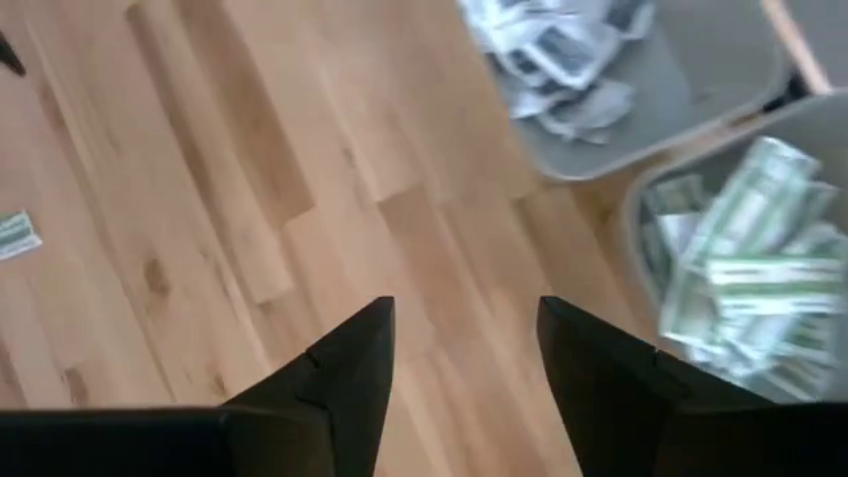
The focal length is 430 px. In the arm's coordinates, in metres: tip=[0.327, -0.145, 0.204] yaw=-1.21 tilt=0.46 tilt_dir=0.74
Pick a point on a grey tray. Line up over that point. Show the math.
Grey tray: at (808, 123)
Going straight down, the gripper lands at: (497, 283)
Gap right in the image: about 0.173 m
Gap up in the image: about 0.092 m
Image right, in the arm's axes = (cos(yaw), sin(yaw)) = (cos(-1.21), sin(-1.21)) = (0.353, -0.936)
Image up, in the arm's axes = (-sin(yaw), cos(yaw)) = (0.936, 0.353)
Move = gap right * image right + gap up * image up = 0.173 * (0.353, -0.936) + 0.092 * (0.936, 0.353) = (0.147, -0.129) m
New position = tip + move = (0.327, -0.145) + (0.147, -0.129) = (0.474, -0.274) m
Length of the move = sqrt(0.147^2 + (-0.129)^2) = 0.196 m
Lined up to begin with (within 0.02 m)? 0.196 >= 0.02, so no
